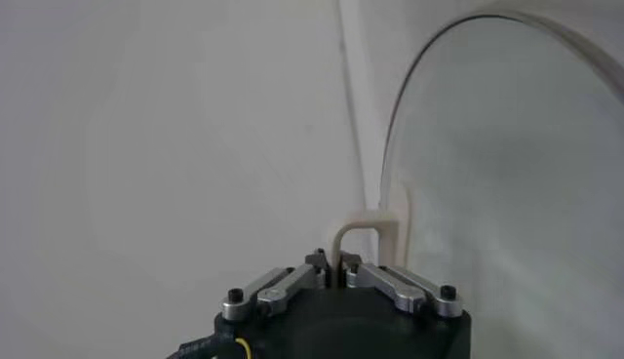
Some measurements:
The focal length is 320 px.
[request] Please compute the straight-line distance between point (251, 240) and point (158, 171). (Unit: mm) Return JSON.
[reply] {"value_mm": 169}
[request] Which is nearer to the camera, would you say: point (190, 32) or point (213, 270)? Return JSON.
[reply] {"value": "point (190, 32)"}
[request] Looking at this photo, what's the depth of point (105, 195) in mm? Return JSON.
[reply] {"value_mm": 456}
[request] How far is point (419, 42) from me, looking through this camera in mm? Return JSON.
[reply] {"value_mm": 261}
[request] Measure how far point (213, 270) and point (190, 32) are from each other. (Unit: mm) Return JSON.
[reply] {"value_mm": 346}
